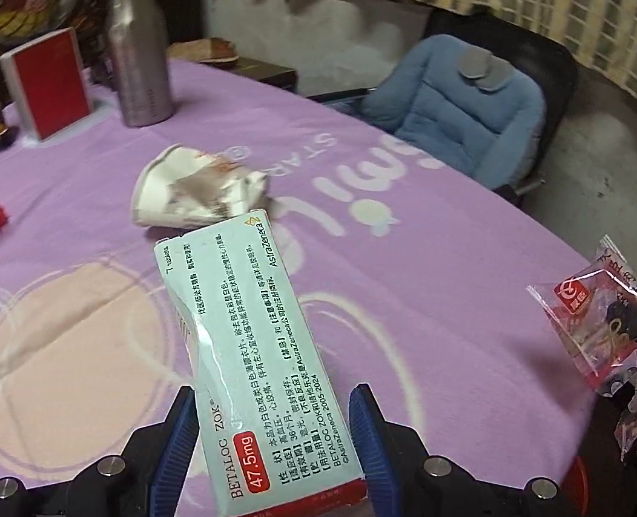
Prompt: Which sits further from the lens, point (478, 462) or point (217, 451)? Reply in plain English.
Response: Of the pair point (217, 451) and point (478, 462), the one farther out is point (478, 462).

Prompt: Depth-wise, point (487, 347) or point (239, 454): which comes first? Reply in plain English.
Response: Out of point (487, 347) and point (239, 454), closest to the camera is point (239, 454).

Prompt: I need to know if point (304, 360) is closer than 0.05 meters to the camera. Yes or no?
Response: no

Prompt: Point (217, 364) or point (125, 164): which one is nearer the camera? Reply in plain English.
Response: Between point (217, 364) and point (125, 164), the one that comes first in depth is point (217, 364).

